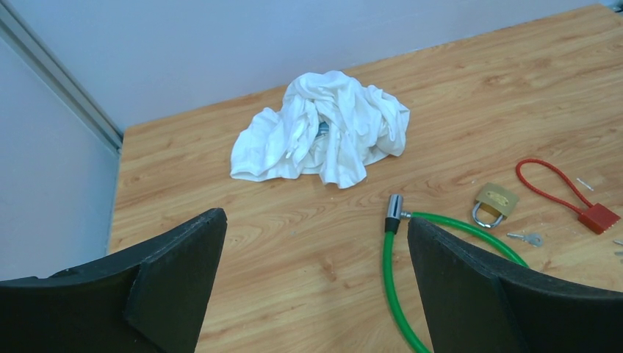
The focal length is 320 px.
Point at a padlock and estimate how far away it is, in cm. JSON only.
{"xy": [496, 200], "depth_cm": 45.0}
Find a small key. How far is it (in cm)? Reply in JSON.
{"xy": [533, 239], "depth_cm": 42.7}
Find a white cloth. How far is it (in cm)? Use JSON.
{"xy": [286, 147], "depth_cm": 50.8}
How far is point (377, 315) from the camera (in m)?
0.40
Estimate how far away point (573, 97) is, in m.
0.57
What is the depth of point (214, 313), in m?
0.42
